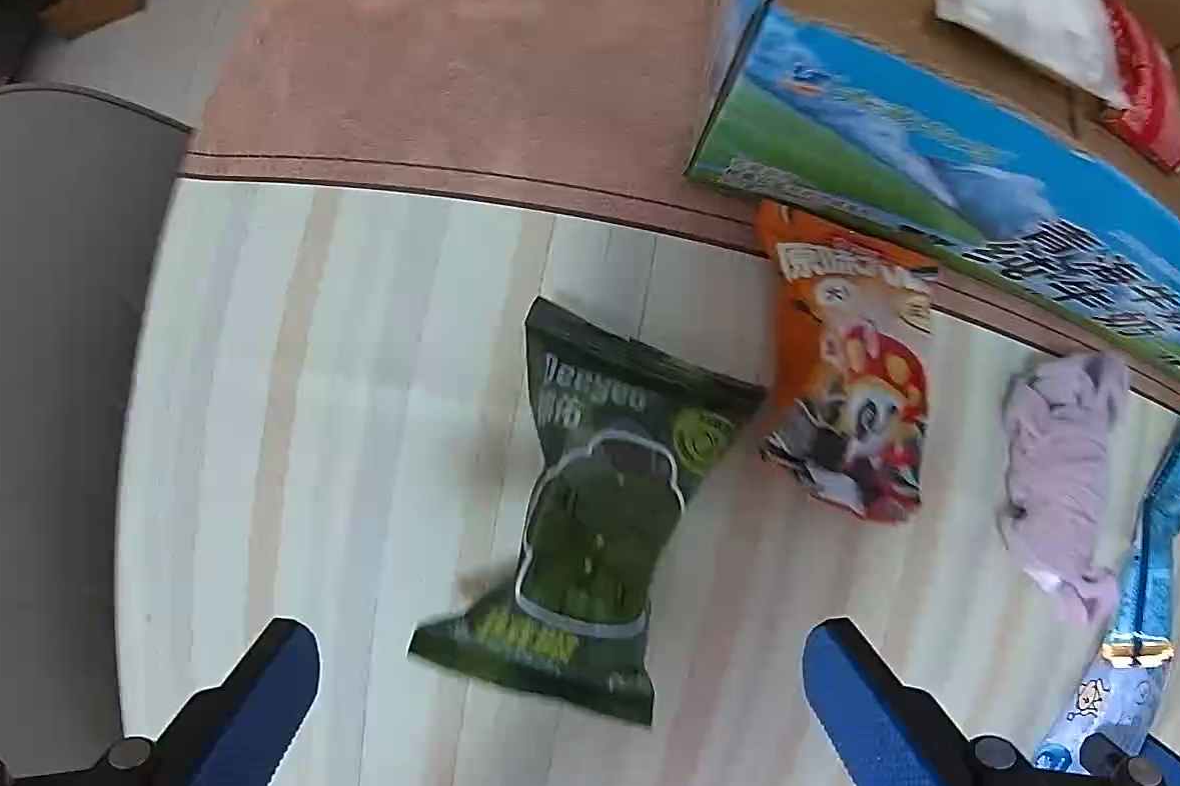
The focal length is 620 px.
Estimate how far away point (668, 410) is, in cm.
18.5
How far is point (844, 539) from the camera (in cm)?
20.8
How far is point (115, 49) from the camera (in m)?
0.942
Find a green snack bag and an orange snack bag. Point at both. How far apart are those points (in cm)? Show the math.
Green snack bag: pixel (634, 427), depth ≈ 18.3 cm
Orange snack bag: pixel (851, 409), depth ≈ 18.5 cm
Gap across the image ≈ 7.3 cm
Depth gap = 18.5 − 18.3 = 0.2 cm
Total distance = √(gap across the image² + depth gap²) = √(7.3² + 0.2²) = 7.3 cm
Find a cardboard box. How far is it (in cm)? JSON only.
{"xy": [845, 102], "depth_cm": 11.7}
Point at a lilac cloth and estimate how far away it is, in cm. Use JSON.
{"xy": [1062, 409], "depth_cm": 20.4}
